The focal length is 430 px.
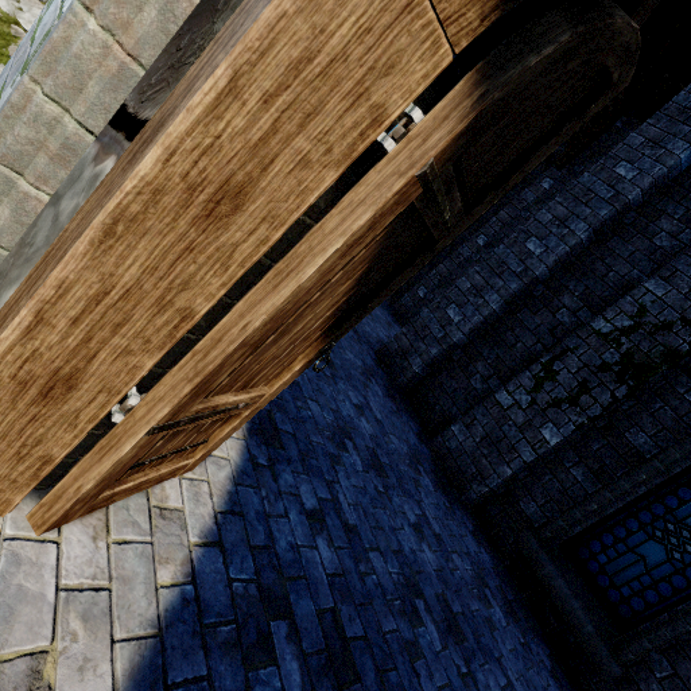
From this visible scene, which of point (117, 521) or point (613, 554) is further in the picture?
point (613, 554)

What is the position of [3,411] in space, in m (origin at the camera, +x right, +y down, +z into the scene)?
(-0.97, 0.19, 1.28)

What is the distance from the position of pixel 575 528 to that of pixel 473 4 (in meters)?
5.31

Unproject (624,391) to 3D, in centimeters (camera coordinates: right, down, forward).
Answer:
(324, 54, 480)

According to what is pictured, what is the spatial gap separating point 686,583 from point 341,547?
13.6 ft

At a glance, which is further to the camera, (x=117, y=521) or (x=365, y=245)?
(x=117, y=521)

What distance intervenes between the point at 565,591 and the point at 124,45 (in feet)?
18.0

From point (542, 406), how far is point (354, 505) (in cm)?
309

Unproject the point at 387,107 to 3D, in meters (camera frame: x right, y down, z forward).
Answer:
(0.10, -0.57, 1.06)

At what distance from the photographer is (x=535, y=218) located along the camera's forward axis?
6.38 m

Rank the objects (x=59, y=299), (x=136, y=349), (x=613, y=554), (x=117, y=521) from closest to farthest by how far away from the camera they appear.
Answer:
(x=59, y=299)
(x=136, y=349)
(x=117, y=521)
(x=613, y=554)

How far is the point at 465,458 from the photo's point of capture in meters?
5.62

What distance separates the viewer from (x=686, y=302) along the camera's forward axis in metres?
4.76

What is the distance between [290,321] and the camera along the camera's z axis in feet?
5.05

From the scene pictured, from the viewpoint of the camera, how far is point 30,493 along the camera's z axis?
1.69 m

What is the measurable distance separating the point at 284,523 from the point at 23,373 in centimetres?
183

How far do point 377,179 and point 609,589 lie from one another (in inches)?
224

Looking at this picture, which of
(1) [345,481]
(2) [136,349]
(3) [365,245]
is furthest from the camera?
(1) [345,481]

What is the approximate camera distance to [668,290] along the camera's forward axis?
16.1 feet

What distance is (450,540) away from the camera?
4.38m

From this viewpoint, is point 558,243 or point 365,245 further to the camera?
point 558,243

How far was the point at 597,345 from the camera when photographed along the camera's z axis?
5160 mm

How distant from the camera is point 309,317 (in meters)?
1.63
